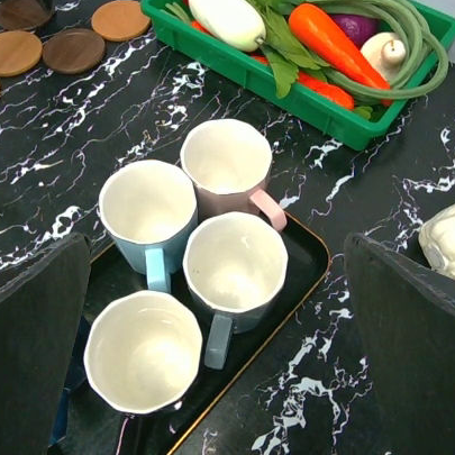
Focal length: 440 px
Is the light blue cup seen at (147, 201) lost if only the right half of the frame is kept? Yes
To shift the view from the pink-handled cup seen at (225, 156) toward the light blue cup seen at (147, 201), should the camera pan right or left? Left
